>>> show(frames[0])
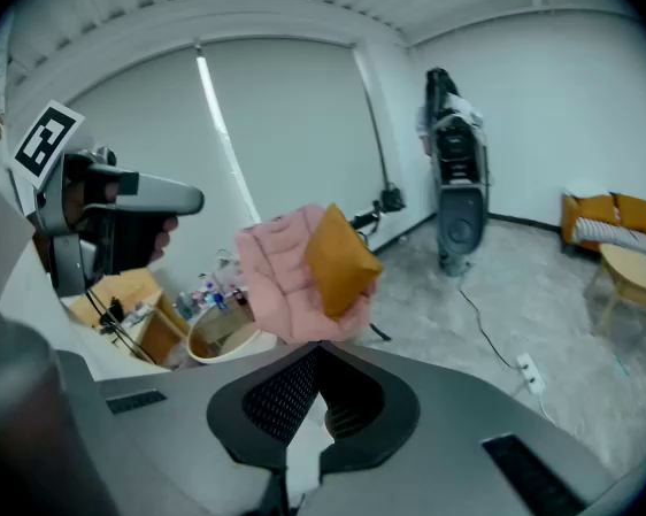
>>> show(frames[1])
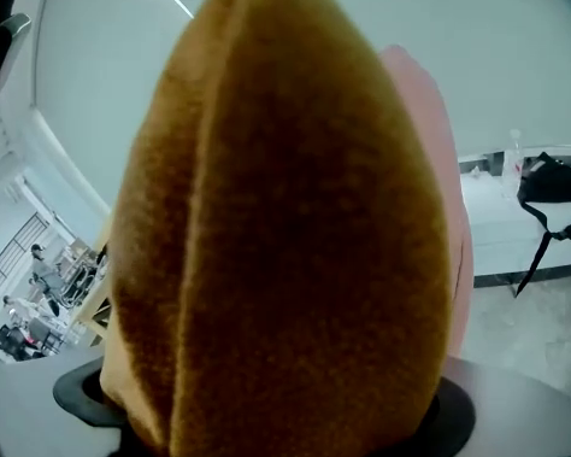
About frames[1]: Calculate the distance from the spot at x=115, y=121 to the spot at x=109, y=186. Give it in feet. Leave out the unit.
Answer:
2.0
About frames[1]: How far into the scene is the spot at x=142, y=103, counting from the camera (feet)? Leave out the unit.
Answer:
2.2
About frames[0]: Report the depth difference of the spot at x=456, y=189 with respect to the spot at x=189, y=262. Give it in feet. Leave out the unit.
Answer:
-0.9
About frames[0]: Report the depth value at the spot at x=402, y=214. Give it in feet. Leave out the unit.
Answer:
6.4
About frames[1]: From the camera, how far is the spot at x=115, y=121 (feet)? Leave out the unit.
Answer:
2.4
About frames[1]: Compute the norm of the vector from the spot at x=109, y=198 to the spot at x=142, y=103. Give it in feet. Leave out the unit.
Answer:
3.3
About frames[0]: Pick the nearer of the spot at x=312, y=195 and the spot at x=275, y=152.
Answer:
spot at x=275, y=152
